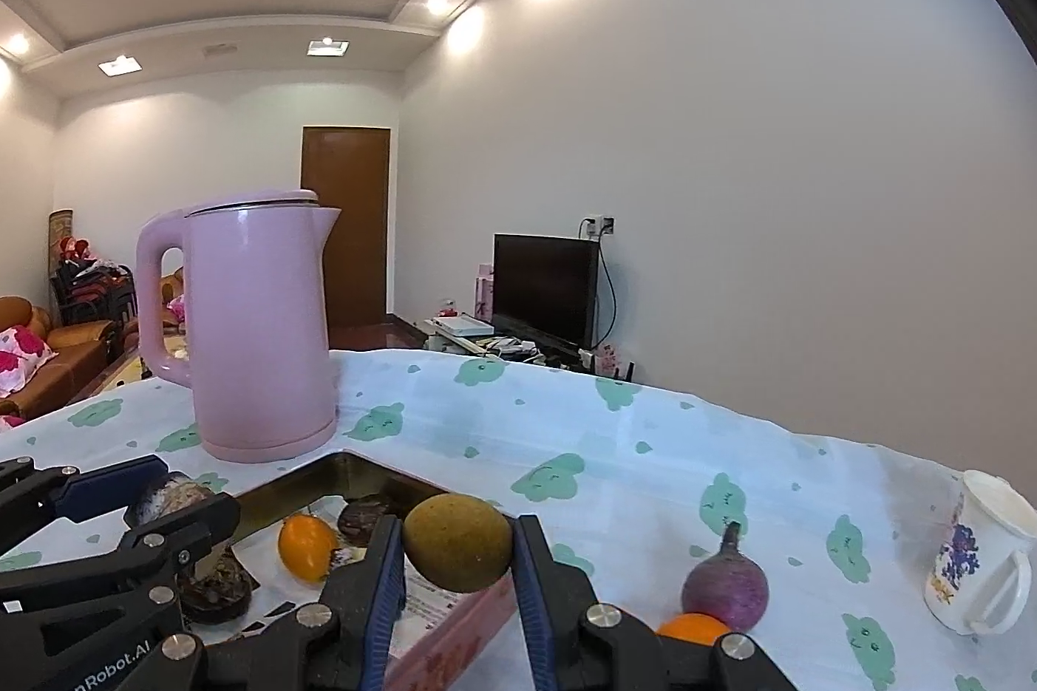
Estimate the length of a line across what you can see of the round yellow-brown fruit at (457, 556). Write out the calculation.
Actual span ≈ 2.6 cm
Endpoints: (457, 494), (457, 592)
Span in pixels = 592 - 494 = 98 px
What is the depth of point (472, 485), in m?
0.353
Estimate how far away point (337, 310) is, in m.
4.269
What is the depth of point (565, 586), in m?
0.088
